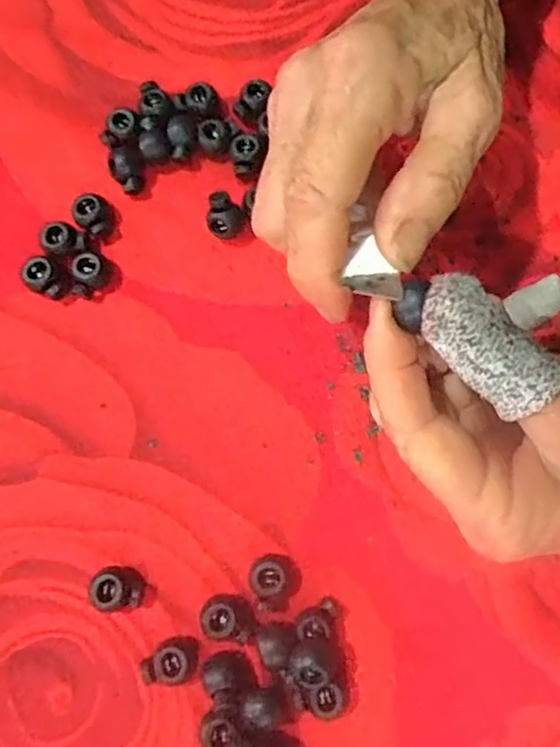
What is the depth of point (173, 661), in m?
0.216
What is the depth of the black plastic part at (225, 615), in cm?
22.4
